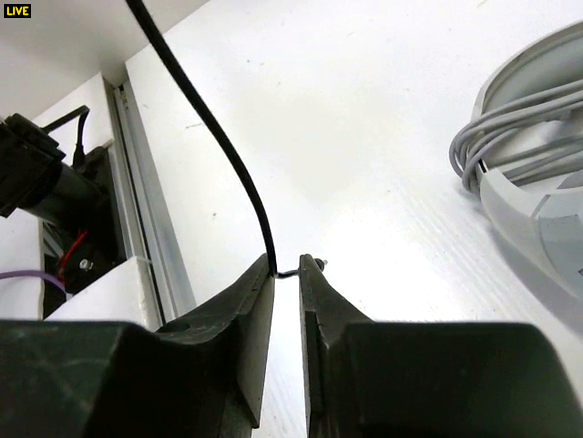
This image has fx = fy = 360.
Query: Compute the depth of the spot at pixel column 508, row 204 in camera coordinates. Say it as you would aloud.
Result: one hundred ninety-one millimetres
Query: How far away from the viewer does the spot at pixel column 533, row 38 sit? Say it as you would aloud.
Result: three hundred three millimetres
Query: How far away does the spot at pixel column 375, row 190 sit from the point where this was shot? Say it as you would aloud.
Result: two hundred ninety millimetres
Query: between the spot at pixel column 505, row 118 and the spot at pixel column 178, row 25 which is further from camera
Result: the spot at pixel column 178, row 25
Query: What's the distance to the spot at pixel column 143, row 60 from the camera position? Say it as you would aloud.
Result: five hundred fifty-eight millimetres
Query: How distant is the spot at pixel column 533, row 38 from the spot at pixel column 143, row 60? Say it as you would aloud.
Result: five hundred twenty-two millimetres
